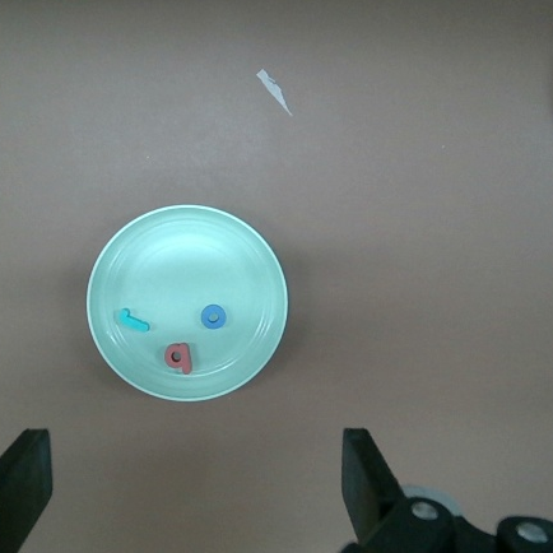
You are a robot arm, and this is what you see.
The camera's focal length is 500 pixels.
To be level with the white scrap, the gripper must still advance 346 mm.
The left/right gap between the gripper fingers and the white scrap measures 44 mm to the right.
